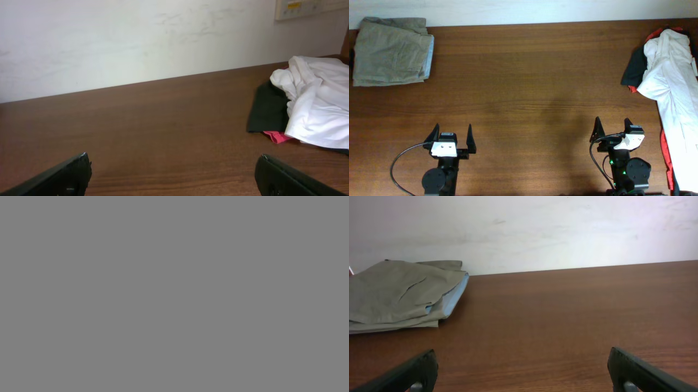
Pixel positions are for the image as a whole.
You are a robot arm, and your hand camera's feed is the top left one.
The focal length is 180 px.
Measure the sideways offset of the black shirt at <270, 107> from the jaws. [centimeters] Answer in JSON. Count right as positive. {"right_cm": 21}
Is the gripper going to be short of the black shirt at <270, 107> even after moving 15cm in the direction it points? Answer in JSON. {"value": true}
